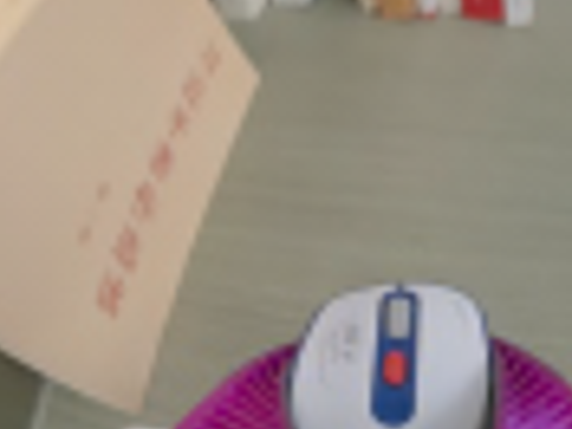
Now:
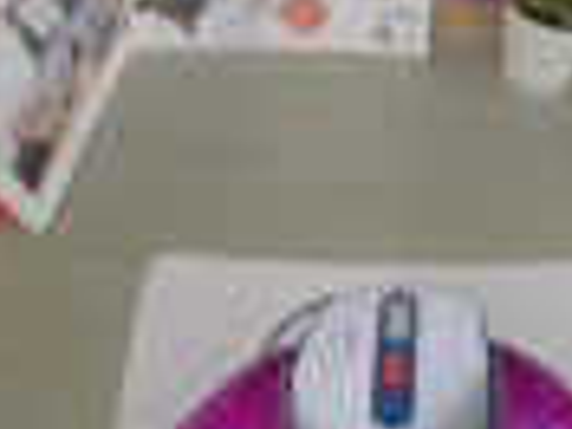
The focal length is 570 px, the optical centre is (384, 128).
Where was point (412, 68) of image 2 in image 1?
out of view
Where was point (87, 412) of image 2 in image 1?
out of view
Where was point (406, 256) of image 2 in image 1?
out of view
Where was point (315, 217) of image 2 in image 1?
out of view
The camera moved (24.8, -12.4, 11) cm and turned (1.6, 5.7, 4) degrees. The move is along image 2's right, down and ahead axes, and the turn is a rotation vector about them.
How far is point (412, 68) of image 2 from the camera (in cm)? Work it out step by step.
Match in image 1: out of view, so can't triangulate
Estimated depth ≈ 37.7 cm
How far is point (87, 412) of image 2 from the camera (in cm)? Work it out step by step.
Match in image 1: out of view, so can't triangulate
Estimated depth ≈ 21.7 cm
